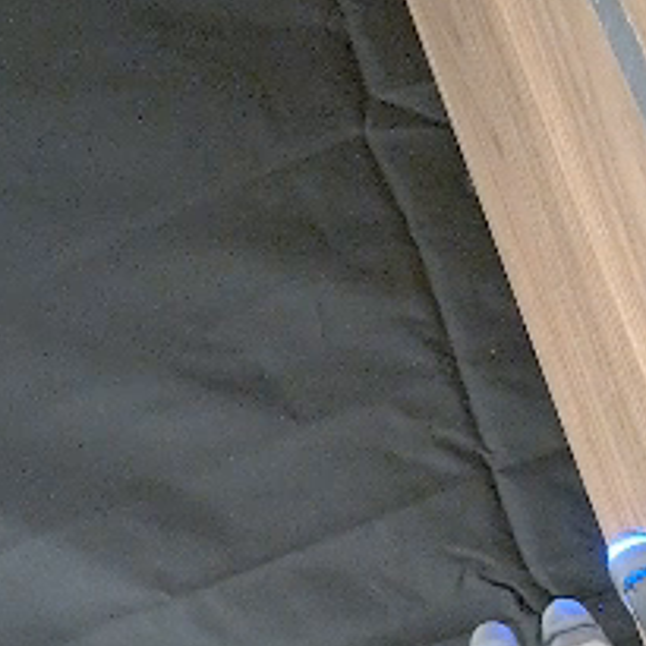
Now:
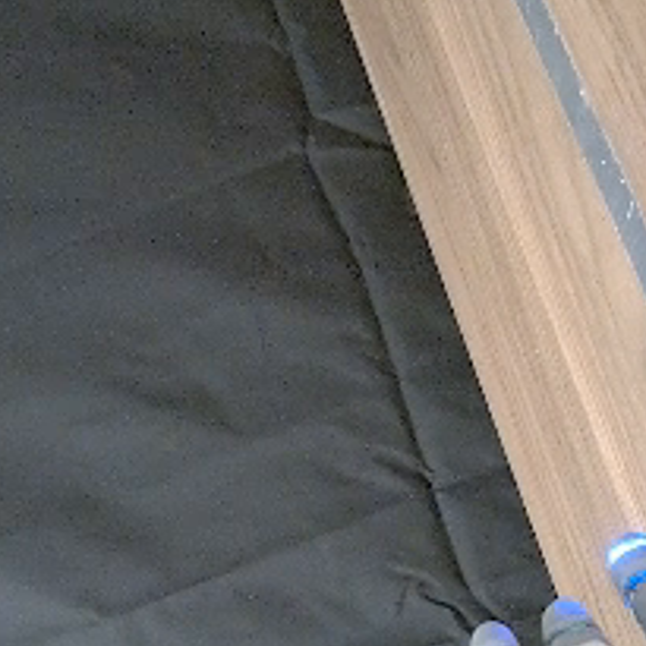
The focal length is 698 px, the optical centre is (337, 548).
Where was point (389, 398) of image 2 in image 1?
[448, 381]
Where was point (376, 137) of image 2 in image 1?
[433, 114]
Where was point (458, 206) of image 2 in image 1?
[521, 188]
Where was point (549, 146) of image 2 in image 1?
[619, 132]
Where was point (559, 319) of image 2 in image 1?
[625, 304]
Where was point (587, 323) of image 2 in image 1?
out of view
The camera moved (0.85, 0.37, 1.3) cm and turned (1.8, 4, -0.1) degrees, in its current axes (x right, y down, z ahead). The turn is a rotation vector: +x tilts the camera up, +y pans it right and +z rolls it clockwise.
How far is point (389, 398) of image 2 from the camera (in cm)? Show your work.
Match in image 1: (448, 381)
Lens distortion: small, but non-square pixels can throw off triangulation
Depth ≈ 55.3 cm
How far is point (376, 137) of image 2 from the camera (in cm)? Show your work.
Match in image 1: (433, 114)
Lens distortion: small, but non-square pixels can throw off triangulation
Depth ≈ 58.2 cm
